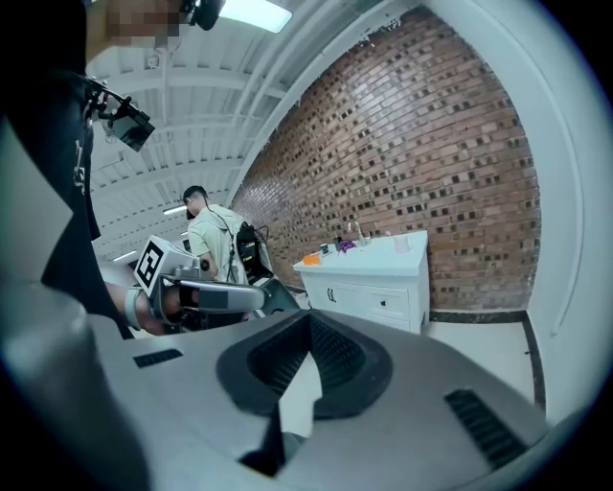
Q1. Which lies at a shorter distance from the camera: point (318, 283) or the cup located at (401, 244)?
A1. It's the cup located at (401, 244).

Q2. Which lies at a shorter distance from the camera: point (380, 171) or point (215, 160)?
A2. It's point (380, 171).

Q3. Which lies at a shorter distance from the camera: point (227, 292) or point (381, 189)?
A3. It's point (227, 292).

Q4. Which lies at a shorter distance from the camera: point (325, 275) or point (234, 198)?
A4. It's point (325, 275).

